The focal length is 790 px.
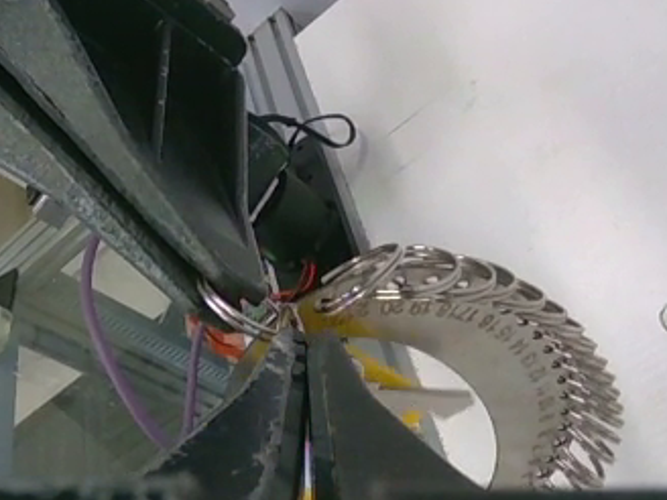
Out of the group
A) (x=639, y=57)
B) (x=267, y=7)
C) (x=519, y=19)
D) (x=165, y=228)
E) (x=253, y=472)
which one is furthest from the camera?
(x=267, y=7)

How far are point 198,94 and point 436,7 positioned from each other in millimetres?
511

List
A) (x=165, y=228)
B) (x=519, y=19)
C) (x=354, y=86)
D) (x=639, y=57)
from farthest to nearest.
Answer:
(x=354, y=86) > (x=519, y=19) > (x=639, y=57) > (x=165, y=228)

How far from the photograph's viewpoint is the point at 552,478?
0.629ft

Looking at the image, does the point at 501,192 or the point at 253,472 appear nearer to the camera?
the point at 253,472

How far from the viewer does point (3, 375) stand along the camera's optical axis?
835mm

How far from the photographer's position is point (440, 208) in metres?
0.552

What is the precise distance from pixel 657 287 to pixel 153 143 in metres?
0.340

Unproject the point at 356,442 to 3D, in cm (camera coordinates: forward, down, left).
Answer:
(9.0, 2.2, -0.3)

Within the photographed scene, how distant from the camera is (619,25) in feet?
1.731

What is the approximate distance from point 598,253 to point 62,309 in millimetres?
689

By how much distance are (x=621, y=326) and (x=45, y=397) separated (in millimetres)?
679

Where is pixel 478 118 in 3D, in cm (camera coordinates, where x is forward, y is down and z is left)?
(57.0, -9.4, -10.4)

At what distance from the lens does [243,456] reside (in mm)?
85

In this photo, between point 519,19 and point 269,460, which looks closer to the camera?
point 269,460

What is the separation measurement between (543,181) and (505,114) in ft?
0.234

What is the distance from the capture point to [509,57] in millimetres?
578

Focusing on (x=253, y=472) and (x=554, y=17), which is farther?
(x=554, y=17)

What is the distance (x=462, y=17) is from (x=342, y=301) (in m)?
0.514

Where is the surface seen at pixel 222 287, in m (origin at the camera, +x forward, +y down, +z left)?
(0.152, 0.007, 0.021)

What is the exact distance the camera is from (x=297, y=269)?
23.57 inches

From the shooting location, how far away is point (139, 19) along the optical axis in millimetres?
188

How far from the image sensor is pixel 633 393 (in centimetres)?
40.8
